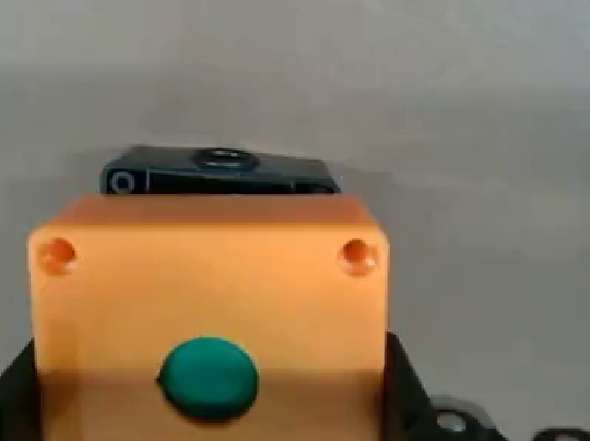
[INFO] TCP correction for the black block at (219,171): Left 0.001 m / up 0.045 m
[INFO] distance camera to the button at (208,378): 0.126 m
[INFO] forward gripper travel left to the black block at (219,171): 0.020 m
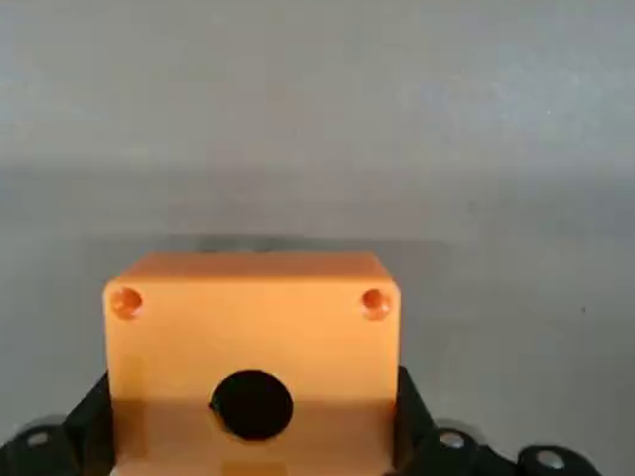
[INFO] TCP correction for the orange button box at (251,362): Left 0.000 m / up 0.019 m
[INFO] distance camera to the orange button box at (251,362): 0.121 m
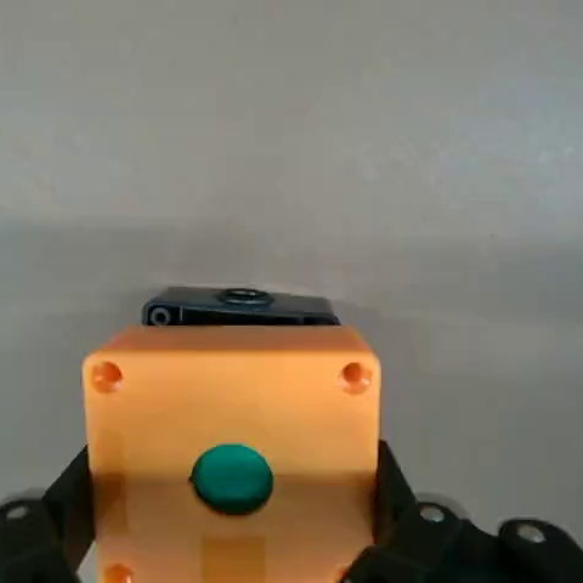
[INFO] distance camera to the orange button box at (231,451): 0.125 m
